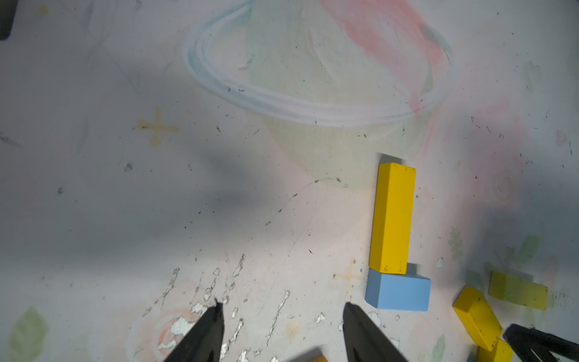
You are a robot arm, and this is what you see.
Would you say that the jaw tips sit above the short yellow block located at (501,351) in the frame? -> Yes.
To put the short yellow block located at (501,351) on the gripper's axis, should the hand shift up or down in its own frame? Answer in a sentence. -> Go down.
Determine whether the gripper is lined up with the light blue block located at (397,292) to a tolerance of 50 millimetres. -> No
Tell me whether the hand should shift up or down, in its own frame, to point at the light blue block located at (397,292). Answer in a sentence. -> In the gripper's own frame, the vertical direction toward the light blue block located at (397,292) is down.
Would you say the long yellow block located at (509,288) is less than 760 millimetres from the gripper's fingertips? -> Yes
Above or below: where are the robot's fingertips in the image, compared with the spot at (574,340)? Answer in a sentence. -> In the image, the robot's fingertips are above the spot at (574,340).
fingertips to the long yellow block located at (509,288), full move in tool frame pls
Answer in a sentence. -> Go 267 millimetres to the right, 114 millimetres down and 103 millimetres forward.
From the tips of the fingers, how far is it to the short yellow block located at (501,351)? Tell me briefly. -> Something like 290 millimetres.
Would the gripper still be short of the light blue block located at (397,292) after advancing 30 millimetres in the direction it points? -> Yes
